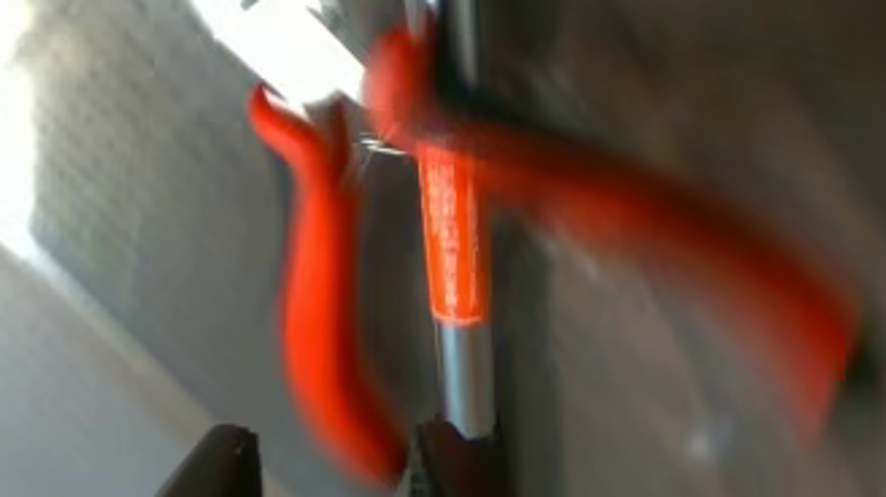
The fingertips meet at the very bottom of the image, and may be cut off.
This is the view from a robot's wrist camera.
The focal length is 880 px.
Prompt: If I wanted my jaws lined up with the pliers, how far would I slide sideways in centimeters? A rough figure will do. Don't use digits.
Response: right: four centimetres

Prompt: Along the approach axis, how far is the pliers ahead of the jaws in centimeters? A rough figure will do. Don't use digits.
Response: five centimetres

